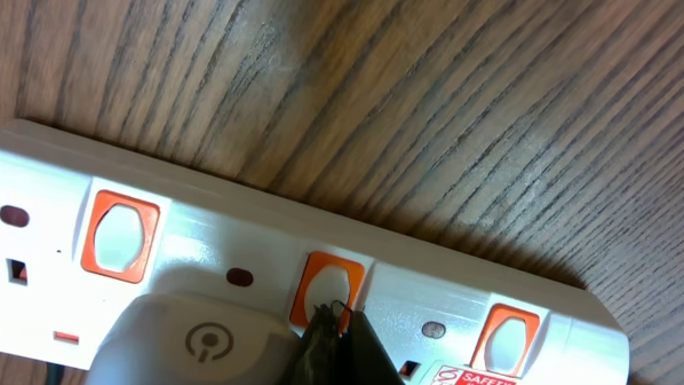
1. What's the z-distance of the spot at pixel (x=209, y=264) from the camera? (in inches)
The spot at pixel (x=209, y=264) sits about 3.7 inches away.
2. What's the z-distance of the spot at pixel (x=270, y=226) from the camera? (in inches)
The spot at pixel (x=270, y=226) sits about 3.7 inches away.
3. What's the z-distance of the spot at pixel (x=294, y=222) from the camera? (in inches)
The spot at pixel (x=294, y=222) sits about 3.9 inches away.
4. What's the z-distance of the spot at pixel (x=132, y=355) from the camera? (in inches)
The spot at pixel (x=132, y=355) sits about 2.8 inches away.
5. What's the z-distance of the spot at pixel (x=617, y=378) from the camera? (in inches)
The spot at pixel (x=617, y=378) sits about 4.4 inches away.
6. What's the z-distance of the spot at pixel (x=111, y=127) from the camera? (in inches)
The spot at pixel (x=111, y=127) sits about 4.0 inches away.
